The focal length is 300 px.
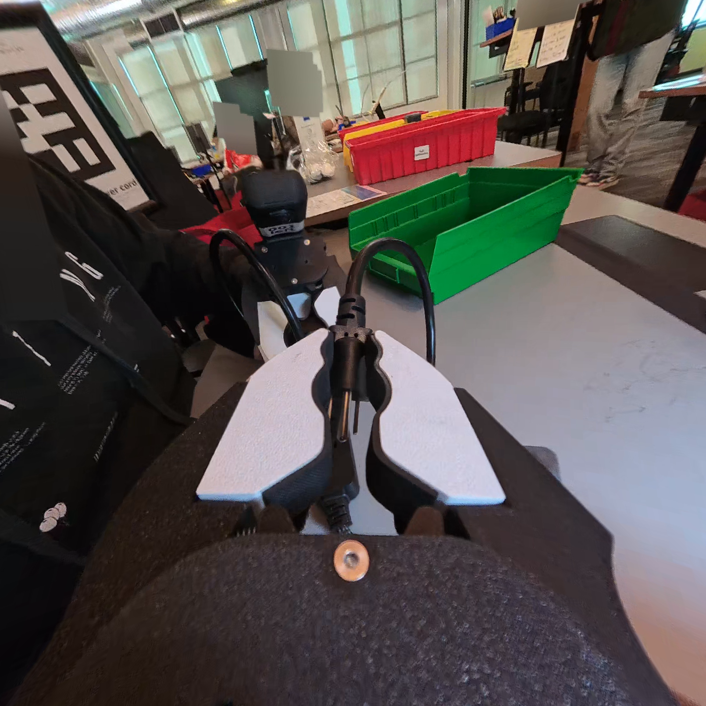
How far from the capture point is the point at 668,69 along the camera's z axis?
4252 millimetres

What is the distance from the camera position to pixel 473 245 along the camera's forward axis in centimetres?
38.7

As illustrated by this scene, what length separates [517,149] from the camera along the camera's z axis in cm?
83.1

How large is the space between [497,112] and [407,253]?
889 millimetres

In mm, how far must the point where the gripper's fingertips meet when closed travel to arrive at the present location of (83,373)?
264

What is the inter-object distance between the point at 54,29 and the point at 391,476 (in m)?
0.855

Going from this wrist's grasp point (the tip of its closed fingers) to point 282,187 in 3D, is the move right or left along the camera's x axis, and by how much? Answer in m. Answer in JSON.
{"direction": "left", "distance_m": 0.048}

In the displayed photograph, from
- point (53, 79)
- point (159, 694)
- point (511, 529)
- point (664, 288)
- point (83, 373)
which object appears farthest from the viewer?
point (53, 79)

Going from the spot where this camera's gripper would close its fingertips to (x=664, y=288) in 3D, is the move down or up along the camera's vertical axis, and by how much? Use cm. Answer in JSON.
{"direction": "up", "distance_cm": 6.7}

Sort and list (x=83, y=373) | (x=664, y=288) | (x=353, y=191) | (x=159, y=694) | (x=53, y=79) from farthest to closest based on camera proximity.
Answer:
1. (x=353, y=191)
2. (x=53, y=79)
3. (x=664, y=288)
4. (x=83, y=373)
5. (x=159, y=694)

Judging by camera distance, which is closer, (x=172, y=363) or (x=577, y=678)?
(x=577, y=678)

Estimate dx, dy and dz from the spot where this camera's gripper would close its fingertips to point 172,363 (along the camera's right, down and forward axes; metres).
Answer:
(-0.220, 0.022, 0.217)

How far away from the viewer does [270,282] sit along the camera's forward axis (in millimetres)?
234

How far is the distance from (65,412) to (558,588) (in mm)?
324

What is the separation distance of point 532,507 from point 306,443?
51mm

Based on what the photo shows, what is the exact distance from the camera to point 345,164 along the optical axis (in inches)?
46.53

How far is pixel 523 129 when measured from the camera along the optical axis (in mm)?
2926

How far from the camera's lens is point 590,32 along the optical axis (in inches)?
87.62

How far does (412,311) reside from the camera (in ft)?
1.379

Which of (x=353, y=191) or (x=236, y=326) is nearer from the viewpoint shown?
(x=236, y=326)

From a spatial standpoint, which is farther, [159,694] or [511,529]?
[511,529]

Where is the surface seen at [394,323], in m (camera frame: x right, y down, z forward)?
(0.058, -0.040, 0.408)

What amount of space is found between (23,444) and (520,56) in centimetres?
341.5

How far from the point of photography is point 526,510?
2.39 inches

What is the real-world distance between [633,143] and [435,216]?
181.76 inches

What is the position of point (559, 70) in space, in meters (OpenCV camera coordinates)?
(1.820, -2.495, 2.612)

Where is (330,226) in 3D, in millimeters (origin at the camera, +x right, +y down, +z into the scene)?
(-67, -367, 861)
